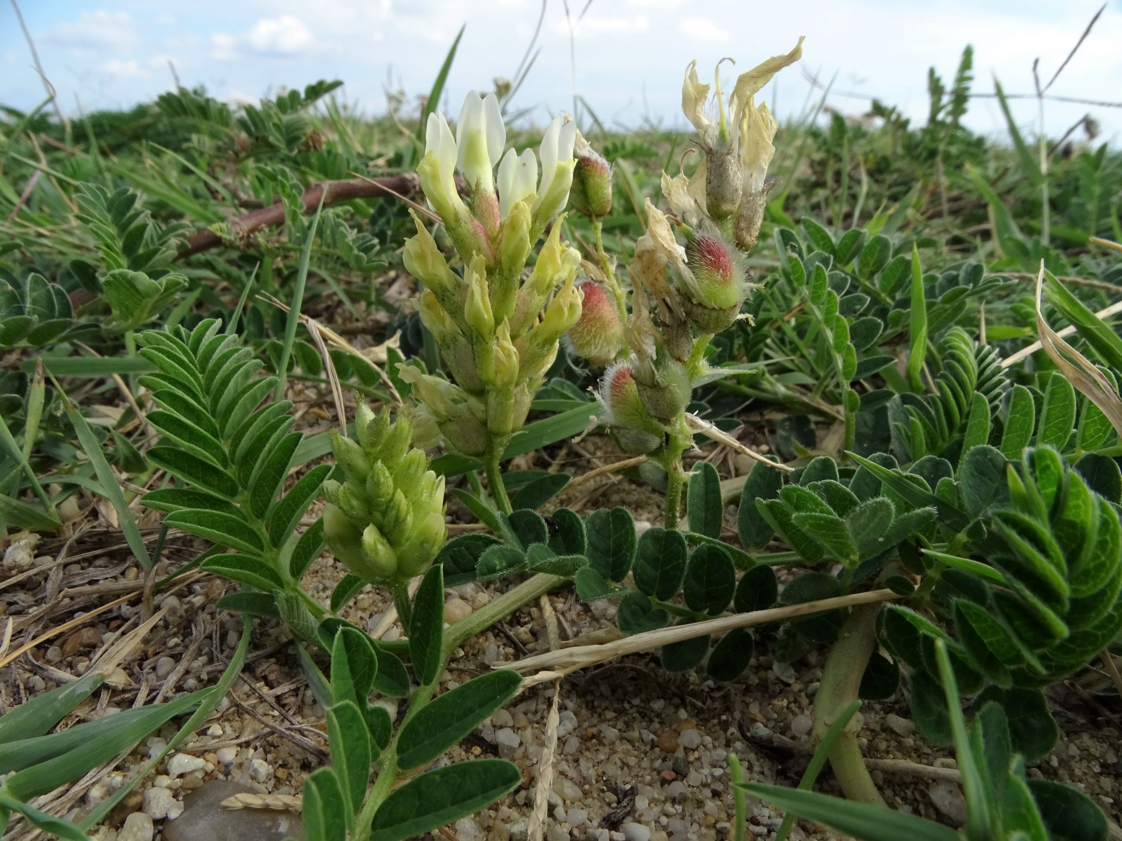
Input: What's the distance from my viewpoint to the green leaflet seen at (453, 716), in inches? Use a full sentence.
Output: The distance between the lens and the green leaflet seen at (453, 716) is 5.1 inches.
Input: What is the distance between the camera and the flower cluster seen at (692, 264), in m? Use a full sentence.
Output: Looking through the camera, the flower cluster seen at (692, 264) is about 0.135 metres away.
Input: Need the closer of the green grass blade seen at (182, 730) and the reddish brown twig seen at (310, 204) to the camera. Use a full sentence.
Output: Between the green grass blade seen at (182, 730) and the reddish brown twig seen at (310, 204), the lens is nearest to the green grass blade.
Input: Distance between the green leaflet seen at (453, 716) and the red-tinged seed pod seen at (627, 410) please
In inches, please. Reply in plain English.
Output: Straight-line distance, the green leaflet seen at (453, 716) to the red-tinged seed pod seen at (627, 410): 1.8 inches.
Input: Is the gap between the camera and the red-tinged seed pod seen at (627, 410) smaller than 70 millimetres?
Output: No
